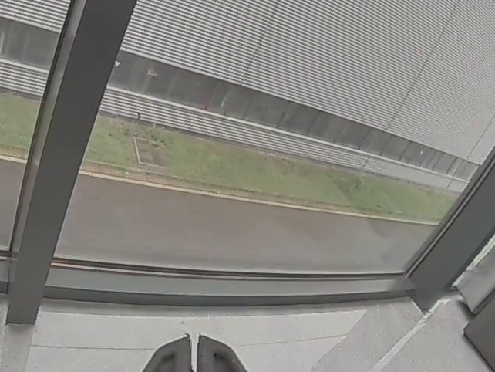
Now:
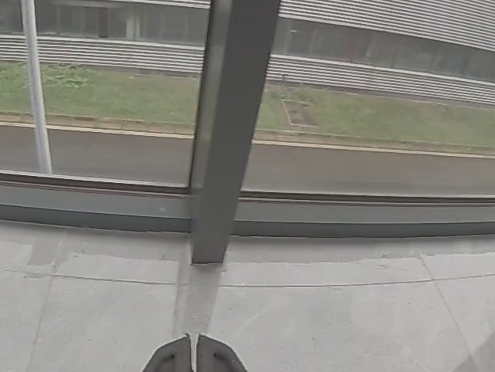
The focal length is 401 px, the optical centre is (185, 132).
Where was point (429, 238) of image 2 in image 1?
[226, 307]
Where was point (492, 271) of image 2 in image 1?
[280, 339]
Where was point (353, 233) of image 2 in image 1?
[156, 301]
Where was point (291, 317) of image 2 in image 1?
out of view
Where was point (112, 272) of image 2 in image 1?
out of view
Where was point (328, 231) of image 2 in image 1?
[134, 298]
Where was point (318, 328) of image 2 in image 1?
out of view
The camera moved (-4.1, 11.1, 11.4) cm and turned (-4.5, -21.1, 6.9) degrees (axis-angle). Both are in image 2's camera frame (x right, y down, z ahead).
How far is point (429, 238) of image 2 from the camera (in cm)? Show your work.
In image 1: (226, 307)
Lens distortion: too large to triangulate
Depth by eye ≈ 85.9 cm
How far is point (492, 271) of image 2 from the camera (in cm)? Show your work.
In image 1: (280, 339)
Lens distortion: too large to triangulate
Depth by eye ≈ 77.0 cm
